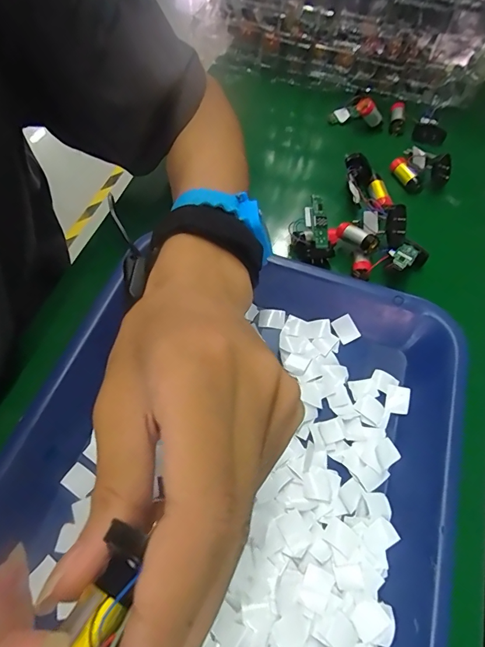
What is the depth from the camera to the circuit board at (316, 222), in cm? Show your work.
Edges: (312, 195), (321, 249)
Real size across the view: about 4.5 cm
Size in pixels = sqrt((321 - 312)^2 + (249 - 195)^2) = 55 px
Focal length: about 410 px
Distance from the camera = focal length * real size / size in pixels = 410 * 4.5 / 55 = 33.5 cm
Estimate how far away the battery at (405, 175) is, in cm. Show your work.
Edges: (393, 159), (420, 191)
Real size across the view: about 4.0 cm
Size in pixels = sqrt((420 - 393)^2 + (191 - 159)^2) = 42 px
Distance from the camera = focal length * real size / size in pixels = 410 * 4.0 / 42 = 39.0 cm
